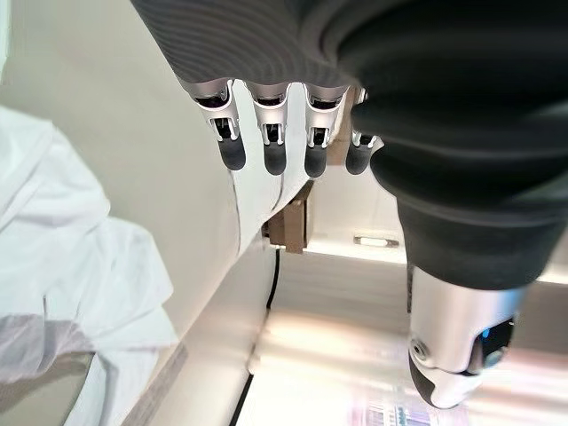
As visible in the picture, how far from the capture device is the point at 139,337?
0.36 m

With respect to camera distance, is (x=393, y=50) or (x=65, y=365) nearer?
(x=393, y=50)

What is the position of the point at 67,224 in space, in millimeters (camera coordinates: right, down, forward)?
(-208, -4, 257)

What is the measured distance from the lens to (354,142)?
14.8 cm

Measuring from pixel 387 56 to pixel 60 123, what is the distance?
31.2 cm

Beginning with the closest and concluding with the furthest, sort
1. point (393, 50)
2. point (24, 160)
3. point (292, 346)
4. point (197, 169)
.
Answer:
point (393, 50)
point (24, 160)
point (197, 169)
point (292, 346)

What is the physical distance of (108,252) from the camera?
304 millimetres

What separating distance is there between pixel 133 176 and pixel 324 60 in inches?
13.12

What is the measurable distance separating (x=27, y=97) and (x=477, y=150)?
0.32 meters

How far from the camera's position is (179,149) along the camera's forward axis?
1.346 ft

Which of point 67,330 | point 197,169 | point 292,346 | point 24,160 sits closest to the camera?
point 24,160

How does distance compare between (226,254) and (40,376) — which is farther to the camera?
(226,254)

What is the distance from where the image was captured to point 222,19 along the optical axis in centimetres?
6.1

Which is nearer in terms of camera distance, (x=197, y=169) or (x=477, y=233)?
(x=477, y=233)

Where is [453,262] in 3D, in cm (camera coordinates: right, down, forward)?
(3.2, 0.7, 5.5)

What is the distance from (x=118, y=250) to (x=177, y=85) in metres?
0.24

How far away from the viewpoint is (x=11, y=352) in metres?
0.22

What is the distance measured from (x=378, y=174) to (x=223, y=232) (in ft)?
1.79

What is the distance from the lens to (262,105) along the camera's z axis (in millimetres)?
126

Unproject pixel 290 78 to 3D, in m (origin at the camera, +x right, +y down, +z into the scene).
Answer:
(0.000, -0.044, 0.081)

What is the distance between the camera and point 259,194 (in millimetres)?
772

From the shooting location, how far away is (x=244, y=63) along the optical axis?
76 mm

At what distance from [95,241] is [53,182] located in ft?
0.25
